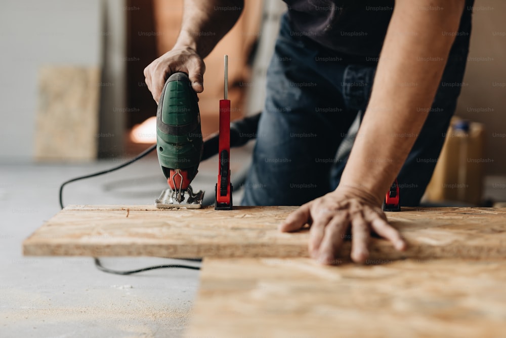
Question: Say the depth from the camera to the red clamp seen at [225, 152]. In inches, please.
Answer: 46.5

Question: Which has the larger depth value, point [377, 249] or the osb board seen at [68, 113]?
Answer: osb board seen at [68, 113]

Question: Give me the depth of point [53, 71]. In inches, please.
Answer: 127.6

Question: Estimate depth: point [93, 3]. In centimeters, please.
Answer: 321.3

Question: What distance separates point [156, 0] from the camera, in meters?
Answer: 4.478

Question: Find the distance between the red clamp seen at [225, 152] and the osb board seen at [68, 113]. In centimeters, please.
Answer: 220.9

